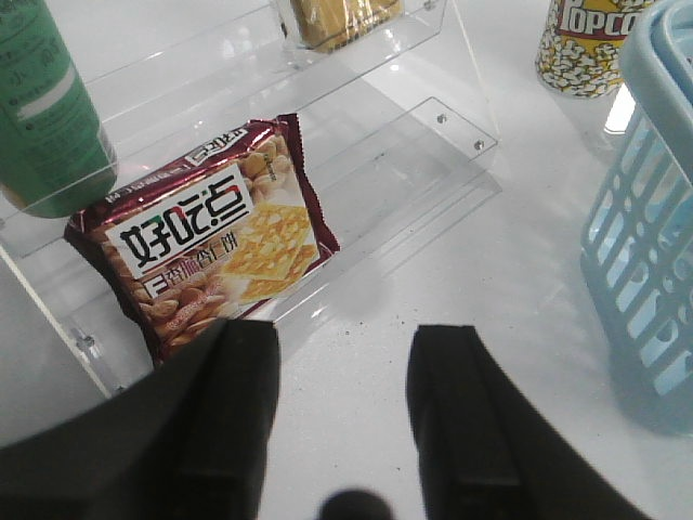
Of the point at (x=465, y=54) and the point at (x=521, y=311), the camera is farther from the point at (x=465, y=54).
The picture puts the point at (x=584, y=212) at a depth of 17.5 inches.
Looking at the point at (x=366, y=297) and the point at (x=635, y=67), what sits nearer the lens is the point at (x=635, y=67).
The actual distance between the point at (x=430, y=232) and the point at (x=584, y=212) is close to 5.2 inches.
As far as I can tell, the point at (x=430, y=232) is 17.1 inches from the camera.
As the crow flies, the point at (x=465, y=54) to the point at (x=521, y=311) is 12.3 inches.
